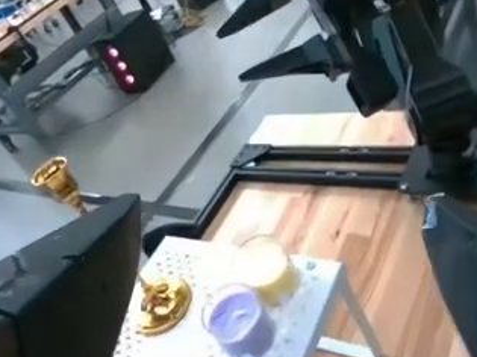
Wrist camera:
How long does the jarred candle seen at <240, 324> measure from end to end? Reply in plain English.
close to 0.065 m
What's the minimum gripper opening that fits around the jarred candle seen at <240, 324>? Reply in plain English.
Maybe 0.045 m.
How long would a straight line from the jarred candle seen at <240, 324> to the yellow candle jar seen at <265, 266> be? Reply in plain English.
Somewhere around 0.064 m.
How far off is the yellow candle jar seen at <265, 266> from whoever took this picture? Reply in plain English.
The camera is 0.455 m from the yellow candle jar seen at <265, 266>.
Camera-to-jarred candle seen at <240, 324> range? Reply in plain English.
That's 0.407 m.
